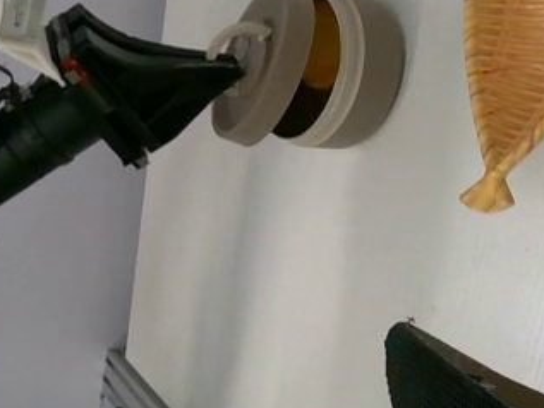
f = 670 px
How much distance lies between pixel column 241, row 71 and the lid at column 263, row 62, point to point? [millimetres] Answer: Roughly 23 mm
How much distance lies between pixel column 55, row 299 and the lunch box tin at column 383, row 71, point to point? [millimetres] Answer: Roughly 616 mm
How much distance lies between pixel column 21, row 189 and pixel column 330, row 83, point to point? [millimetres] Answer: Roughly 224 mm
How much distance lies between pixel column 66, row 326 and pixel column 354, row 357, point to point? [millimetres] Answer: Roughly 546 mm
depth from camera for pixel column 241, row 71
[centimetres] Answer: Roughly 47.5 cm
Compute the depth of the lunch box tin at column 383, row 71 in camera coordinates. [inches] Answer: Roughly 18.6 in
